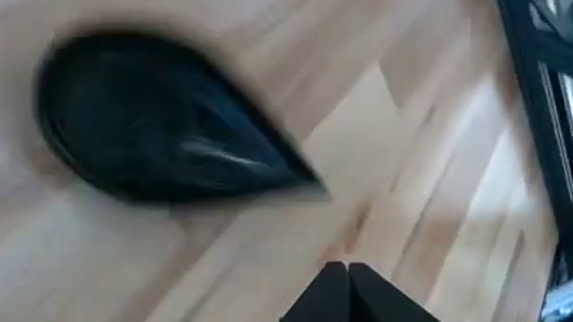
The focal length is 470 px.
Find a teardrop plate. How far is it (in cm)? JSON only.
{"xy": [164, 139], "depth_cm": 13.9}
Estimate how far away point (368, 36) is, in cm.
23.4
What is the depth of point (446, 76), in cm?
30.1
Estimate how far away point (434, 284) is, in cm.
28.0
